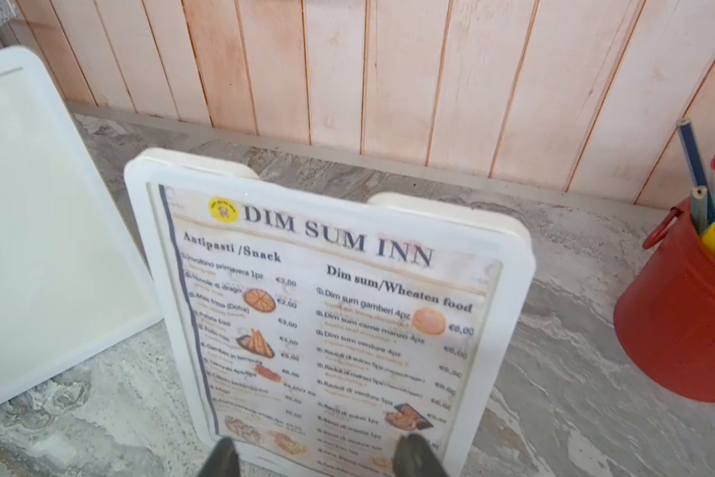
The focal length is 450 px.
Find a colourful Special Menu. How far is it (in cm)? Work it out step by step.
Position in the image: (330, 310)
Edges: (167, 309), (471, 376)
Size in the image = √((471 − 167)² + (376 − 309)²) = 311 px
Actual size ≈ 15.0 cm
Depth = focal length × actual size ÷ size in the image = 450 × 15.0 ÷ 311 = 21.7 cm
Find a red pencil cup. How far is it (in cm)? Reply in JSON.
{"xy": [708, 333], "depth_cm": 27.9}
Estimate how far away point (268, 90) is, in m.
0.513
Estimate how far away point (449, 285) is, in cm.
17.3
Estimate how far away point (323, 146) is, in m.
0.538
